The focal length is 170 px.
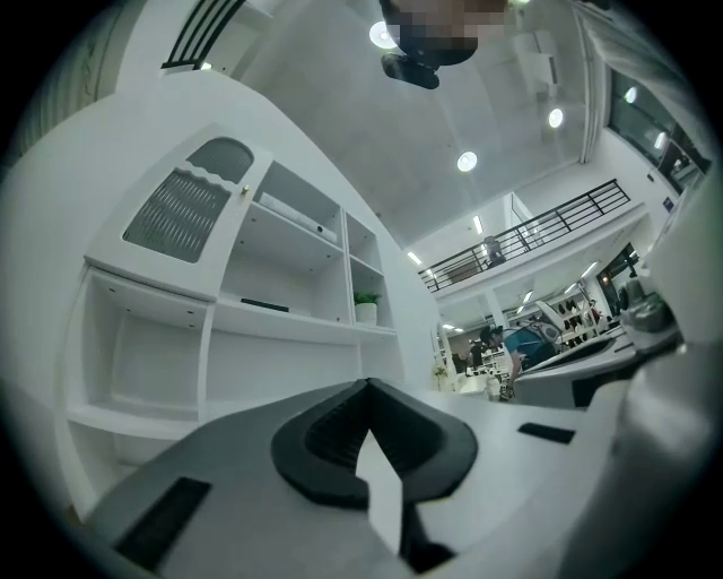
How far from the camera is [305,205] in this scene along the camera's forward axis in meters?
0.770

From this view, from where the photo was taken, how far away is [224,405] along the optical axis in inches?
14.27

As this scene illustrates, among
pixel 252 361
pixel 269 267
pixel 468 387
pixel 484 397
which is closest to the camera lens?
pixel 252 361

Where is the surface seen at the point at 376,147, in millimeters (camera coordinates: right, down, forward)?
(310, -3400, 3281)

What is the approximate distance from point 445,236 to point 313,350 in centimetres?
556.5

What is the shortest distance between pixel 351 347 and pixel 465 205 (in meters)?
5.402

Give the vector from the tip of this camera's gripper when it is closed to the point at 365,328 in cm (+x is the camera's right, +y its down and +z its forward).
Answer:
(-0.1, 7.8, 50.8)

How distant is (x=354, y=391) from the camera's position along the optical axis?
9.5 centimetres

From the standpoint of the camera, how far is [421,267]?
5428 mm

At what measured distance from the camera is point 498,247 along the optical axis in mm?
3872

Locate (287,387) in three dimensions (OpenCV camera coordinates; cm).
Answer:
(-27.3, 34.0, 53.9)

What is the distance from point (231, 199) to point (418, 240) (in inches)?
214.37

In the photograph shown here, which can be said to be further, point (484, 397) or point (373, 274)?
point (484, 397)

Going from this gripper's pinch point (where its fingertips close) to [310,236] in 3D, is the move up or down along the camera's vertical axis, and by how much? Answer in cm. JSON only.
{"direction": "up", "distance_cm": 25.7}

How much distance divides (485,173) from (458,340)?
5755mm

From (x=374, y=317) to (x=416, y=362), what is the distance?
0.906 m

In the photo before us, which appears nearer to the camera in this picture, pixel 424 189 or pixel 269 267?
pixel 269 267

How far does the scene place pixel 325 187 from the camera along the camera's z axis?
4.475ft

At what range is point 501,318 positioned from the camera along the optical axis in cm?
331.4

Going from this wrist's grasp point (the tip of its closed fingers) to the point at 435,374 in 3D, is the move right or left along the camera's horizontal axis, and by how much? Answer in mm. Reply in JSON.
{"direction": "right", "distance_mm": 711}

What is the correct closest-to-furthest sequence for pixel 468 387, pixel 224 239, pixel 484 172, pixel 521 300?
pixel 224 239 < pixel 468 387 < pixel 484 172 < pixel 521 300

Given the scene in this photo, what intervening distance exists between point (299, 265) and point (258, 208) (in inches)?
12.35

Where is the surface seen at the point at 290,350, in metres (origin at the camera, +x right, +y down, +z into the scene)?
(-0.279, 0.220, 0.610)

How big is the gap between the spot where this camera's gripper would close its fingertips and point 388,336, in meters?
0.670

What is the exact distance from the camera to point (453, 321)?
5773 millimetres

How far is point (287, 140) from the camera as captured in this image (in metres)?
1.173

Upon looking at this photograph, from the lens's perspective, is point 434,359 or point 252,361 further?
point 434,359
